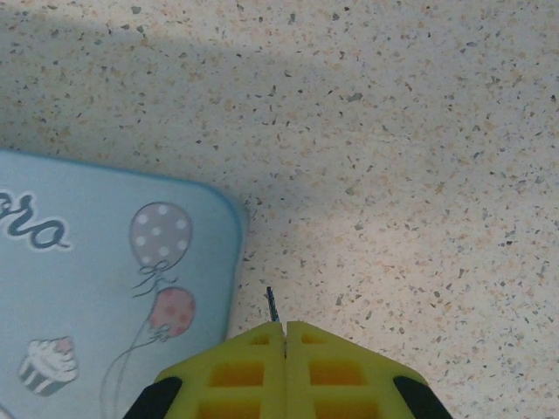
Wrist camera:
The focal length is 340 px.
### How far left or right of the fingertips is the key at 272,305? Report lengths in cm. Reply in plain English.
Roughly 0.6 centimetres left for the key at 272,305.

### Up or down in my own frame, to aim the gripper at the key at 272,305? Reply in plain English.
The gripper should go down.

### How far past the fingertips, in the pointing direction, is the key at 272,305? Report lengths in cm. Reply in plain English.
That'd be 5.6 centimetres.

